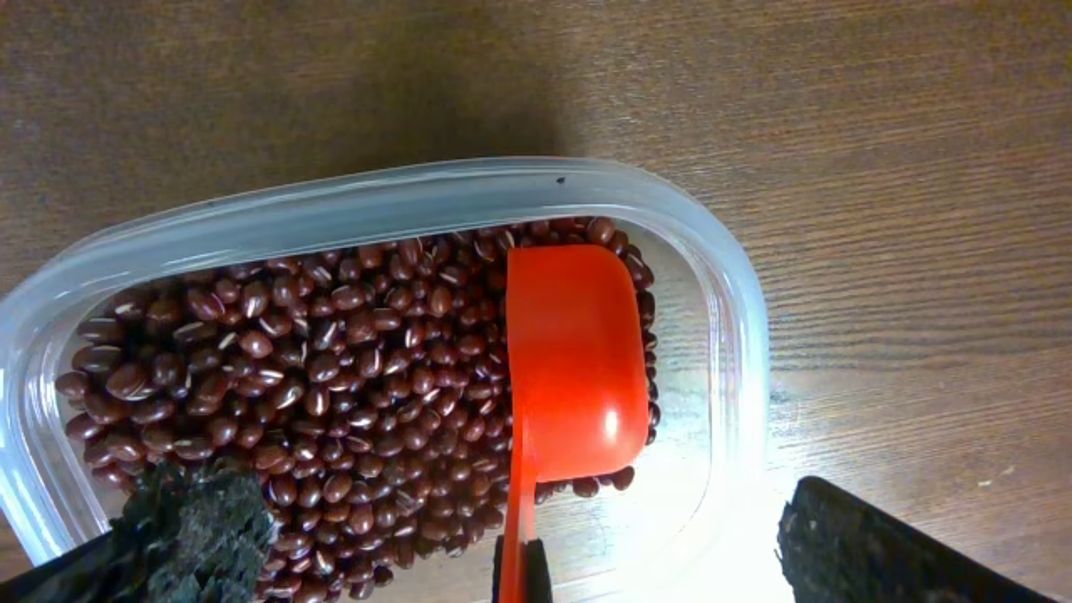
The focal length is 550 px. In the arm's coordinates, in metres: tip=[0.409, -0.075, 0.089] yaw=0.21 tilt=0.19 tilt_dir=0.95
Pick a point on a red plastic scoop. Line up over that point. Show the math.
Red plastic scoop: at (578, 379)
Where the gripper would land: (503, 375)
Gap right in the picture ~ 0.014 m
Gap up in the picture ~ 0.009 m
Picture right, in the arm's axes = (cos(yaw), sin(yaw)) = (cos(0.21), sin(0.21)) = (0.978, 0.208)
Picture up, in the arm's axes = (-sin(yaw), cos(yaw)) = (-0.208, 0.978)
Move = gap right * picture right + gap up * picture up = 0.014 * (0.978, 0.208) + 0.009 * (-0.208, 0.978) = (0.012, 0.012) m
Target = tip + move = (0.409, -0.075) + (0.012, 0.012) = (0.421, -0.063) m
Length of the move = sqrt(0.012**2 + 0.012**2) = 0.017 m
Lined up to begin with (within 0.02 m)? 0.017 < 0.02, so yes
